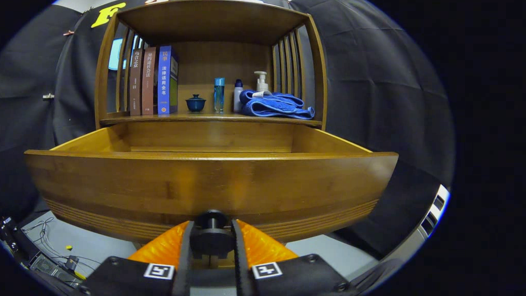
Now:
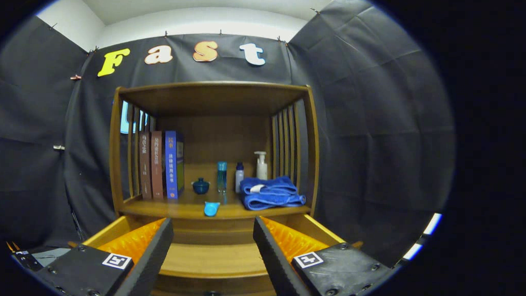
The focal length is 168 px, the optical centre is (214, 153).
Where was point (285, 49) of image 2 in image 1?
[287, 5]
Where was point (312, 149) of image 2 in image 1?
[316, 74]
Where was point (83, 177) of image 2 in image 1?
[74, 123]
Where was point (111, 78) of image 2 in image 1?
[105, 25]
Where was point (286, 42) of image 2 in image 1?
[288, 1]
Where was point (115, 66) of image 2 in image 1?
[109, 17]
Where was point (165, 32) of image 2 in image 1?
out of view
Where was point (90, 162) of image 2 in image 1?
[81, 106]
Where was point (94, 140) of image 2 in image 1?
[86, 83]
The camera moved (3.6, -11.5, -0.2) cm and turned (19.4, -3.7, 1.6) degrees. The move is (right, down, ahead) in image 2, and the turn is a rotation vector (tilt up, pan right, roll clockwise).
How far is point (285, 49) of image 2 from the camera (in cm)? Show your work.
In image 1: (287, 5)
Lens distortion: too large to triangulate
Depth ≈ 115.2 cm
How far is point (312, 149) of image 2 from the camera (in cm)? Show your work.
In image 1: (316, 74)
Lens distortion: too large to triangulate
Depth ≈ 39.1 cm
